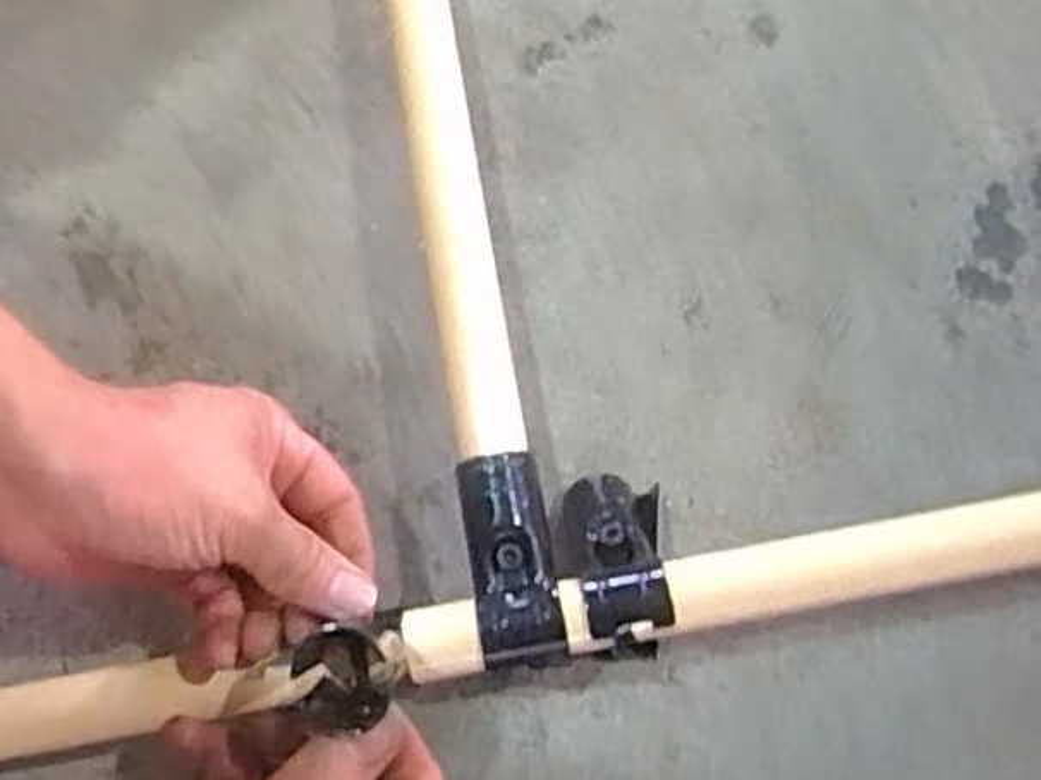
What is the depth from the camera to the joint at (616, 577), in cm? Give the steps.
Opposite edges: (603, 474), (624, 657)
True span parallel to the image plane ≈ 7.4 cm
Span in pixels = √((624 - 603)² + (657 - 474)²) = 184 px
Focal length ≈ 1100 px
Depth = focal length × true span / span in pixels = 1100 × 7.4 / 184 = 44.2 cm
